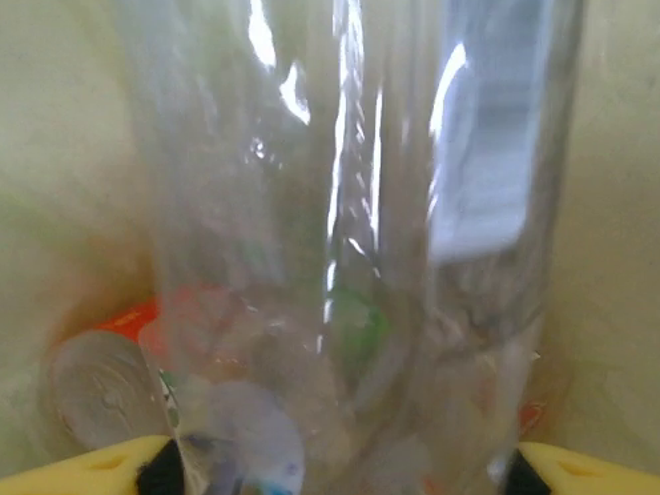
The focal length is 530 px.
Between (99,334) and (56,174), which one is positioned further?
(99,334)

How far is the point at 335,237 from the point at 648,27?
119 mm

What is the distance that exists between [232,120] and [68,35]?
0.189 ft

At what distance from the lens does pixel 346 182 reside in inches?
7.82

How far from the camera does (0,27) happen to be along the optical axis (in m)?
0.146

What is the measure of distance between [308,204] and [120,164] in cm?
7.4

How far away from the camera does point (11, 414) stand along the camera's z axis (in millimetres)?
192

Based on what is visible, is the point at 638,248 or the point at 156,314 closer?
the point at 638,248

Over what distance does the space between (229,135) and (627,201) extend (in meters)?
0.137

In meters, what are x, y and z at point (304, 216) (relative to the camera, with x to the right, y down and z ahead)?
(-0.010, -0.012, 0.202)

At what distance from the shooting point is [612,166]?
159 mm

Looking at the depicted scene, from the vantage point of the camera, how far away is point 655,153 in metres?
0.141

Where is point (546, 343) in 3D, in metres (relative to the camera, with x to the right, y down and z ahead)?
(0.098, 0.044, 0.233)

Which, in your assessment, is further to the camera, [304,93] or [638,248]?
[304,93]

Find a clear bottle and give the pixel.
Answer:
(349, 217)

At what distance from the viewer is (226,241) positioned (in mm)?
209

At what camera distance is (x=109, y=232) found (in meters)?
0.220

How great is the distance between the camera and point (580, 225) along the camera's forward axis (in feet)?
0.616
